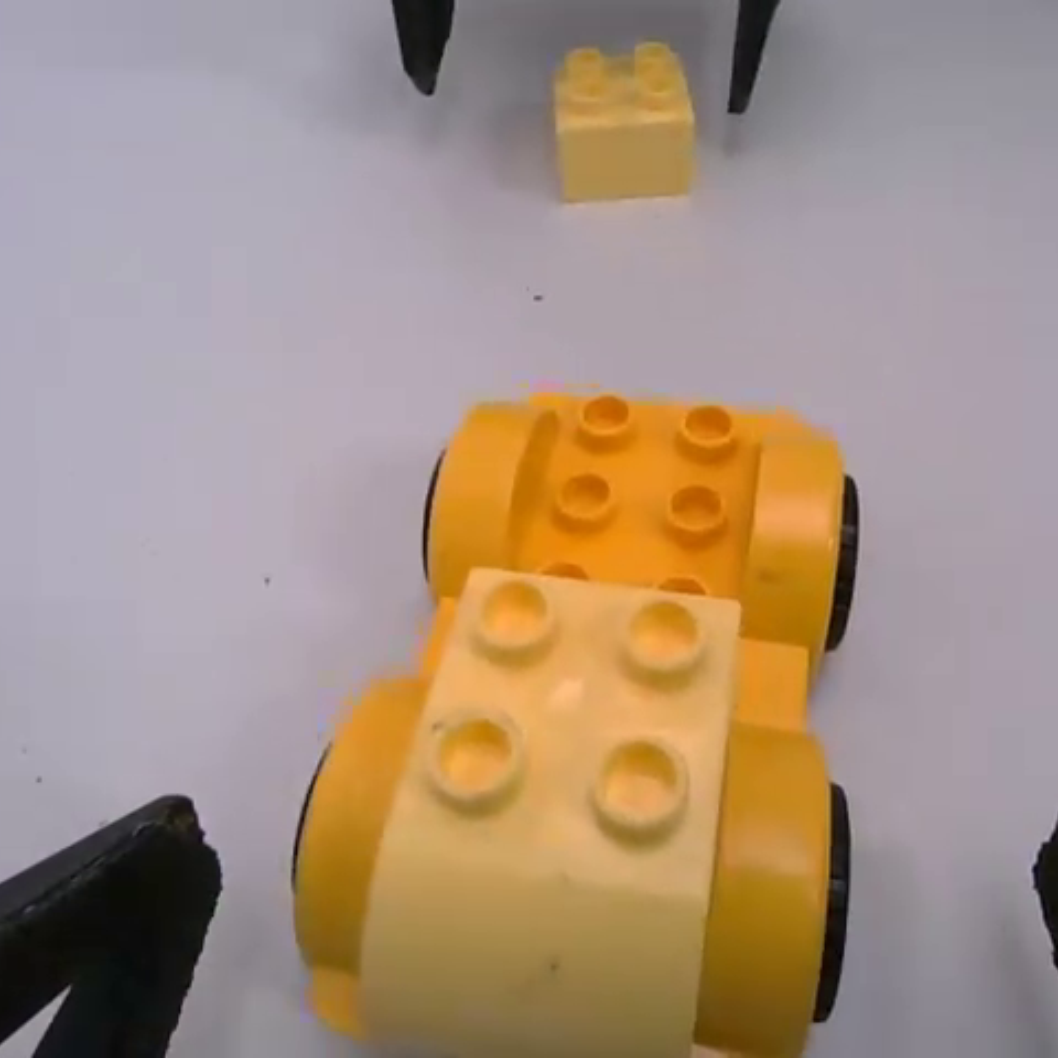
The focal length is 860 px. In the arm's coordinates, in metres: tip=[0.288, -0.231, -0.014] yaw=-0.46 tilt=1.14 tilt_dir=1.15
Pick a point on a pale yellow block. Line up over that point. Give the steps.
Pale yellow block: at (578, 816)
Going straight down, the gripper lands at: (622, 849)
Gap right in the image ≈ -0.002 m
Gap up in the image ≈ -0.002 m
Image right, in the arm's axes = (cos(yaw), sin(yaw)) = (cos(-0.46), sin(-0.46)) = (0.896, -0.444)
Image up, in the arm's axes = (-sin(yaw), cos(yaw)) = (0.444, 0.896)
Move = gap right × image right + gap up × image up = -0.002 × (0.896, -0.444) + (-0.002) × (0.444, 0.896) = (-0.003, -0.001) m
New position = tip + move = (0.288, -0.231) + (-0.003, -0.001) = (0.285, -0.232) m
Length of the move = √((-0.003)² + (-0.001)²) = 0.003 m
Lined up before the move (within 0.02 m)? 0.003 < 0.02, so yes
